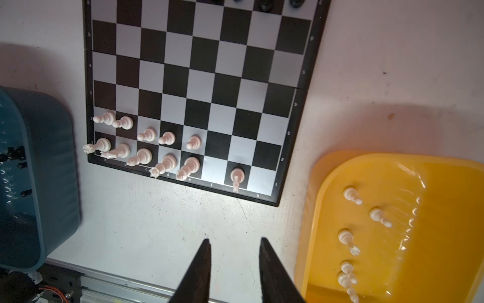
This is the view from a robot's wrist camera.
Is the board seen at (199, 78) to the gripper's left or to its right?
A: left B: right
A
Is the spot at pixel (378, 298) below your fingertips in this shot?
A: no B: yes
B
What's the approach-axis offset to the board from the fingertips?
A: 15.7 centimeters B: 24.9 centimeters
A
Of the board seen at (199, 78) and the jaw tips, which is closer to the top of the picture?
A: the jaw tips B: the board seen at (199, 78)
B
